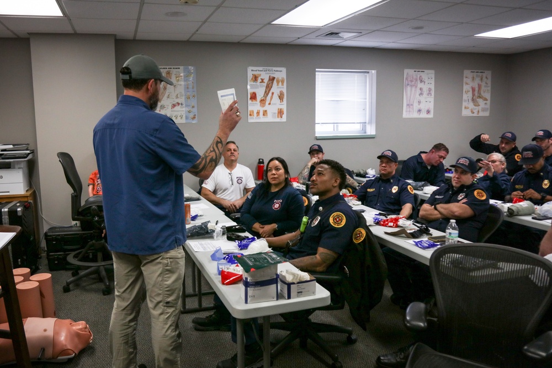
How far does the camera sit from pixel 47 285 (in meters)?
2.84

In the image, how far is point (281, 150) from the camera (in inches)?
231

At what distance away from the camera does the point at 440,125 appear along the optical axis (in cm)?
670

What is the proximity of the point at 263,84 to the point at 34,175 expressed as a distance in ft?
10.00

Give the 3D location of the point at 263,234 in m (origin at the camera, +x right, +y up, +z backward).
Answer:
(-0.10, -0.39, -3.19)

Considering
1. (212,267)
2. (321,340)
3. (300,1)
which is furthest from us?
(300,1)

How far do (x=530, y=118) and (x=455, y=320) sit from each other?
239 inches

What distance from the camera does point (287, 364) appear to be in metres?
2.46

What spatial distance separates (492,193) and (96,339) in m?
3.84

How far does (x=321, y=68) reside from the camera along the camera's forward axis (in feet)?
19.4

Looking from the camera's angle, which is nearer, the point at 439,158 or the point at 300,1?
the point at 300,1

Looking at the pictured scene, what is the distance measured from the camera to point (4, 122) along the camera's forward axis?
4.86 metres

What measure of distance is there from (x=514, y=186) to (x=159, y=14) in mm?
3960

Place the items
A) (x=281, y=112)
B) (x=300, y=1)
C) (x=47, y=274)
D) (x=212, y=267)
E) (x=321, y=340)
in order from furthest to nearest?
(x=281, y=112)
(x=300, y=1)
(x=47, y=274)
(x=321, y=340)
(x=212, y=267)

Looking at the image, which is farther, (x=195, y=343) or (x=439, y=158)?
(x=439, y=158)

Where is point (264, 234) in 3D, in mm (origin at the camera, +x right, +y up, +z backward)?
(-90, -386, -3184)

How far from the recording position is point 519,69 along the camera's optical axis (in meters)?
6.78

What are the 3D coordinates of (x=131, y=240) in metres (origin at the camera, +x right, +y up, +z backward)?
(-0.62, -0.24, -1.79)

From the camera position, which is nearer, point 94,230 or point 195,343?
point 195,343

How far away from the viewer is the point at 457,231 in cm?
277

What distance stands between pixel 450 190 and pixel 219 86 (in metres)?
3.23

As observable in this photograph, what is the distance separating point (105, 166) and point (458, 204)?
2.47 meters

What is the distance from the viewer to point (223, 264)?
6.69 feet
